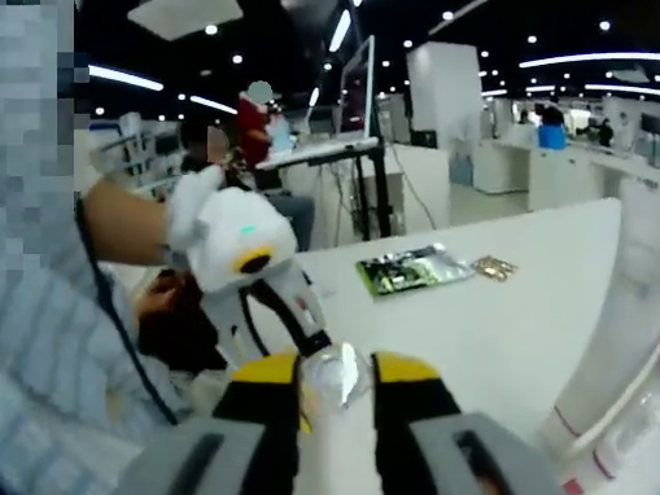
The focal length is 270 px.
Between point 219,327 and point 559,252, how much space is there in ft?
1.70

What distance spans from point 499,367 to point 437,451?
0.22 meters

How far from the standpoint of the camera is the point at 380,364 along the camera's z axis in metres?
0.10

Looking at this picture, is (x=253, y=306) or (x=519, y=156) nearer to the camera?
(x=253, y=306)

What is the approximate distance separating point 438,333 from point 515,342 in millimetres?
88

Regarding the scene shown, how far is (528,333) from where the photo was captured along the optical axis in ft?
0.75

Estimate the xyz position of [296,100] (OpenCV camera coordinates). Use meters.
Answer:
(-0.609, -2.575, 4.265)

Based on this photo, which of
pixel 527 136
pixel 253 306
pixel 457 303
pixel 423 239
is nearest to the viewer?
pixel 457 303

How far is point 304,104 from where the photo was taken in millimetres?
4288

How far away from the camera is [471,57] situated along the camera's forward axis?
314.3 cm

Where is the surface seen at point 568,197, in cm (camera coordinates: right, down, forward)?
(228.2, -44.6, 183.1)

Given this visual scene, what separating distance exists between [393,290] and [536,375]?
217 mm

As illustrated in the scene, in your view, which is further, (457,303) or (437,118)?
(437,118)

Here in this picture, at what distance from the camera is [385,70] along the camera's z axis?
4.37 meters

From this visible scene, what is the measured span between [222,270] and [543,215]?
69.5 cm

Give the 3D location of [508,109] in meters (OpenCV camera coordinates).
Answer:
(3.268, -2.493, 3.715)

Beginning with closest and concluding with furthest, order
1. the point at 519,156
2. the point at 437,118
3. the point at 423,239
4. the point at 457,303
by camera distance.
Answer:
the point at 457,303 → the point at 423,239 → the point at 519,156 → the point at 437,118

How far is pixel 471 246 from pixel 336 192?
5.326 ft

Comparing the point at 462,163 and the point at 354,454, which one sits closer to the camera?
the point at 354,454

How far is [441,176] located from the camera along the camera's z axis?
6.662 feet

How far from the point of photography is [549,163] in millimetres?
1989

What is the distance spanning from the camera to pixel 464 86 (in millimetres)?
3310

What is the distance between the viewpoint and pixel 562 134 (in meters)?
1.94
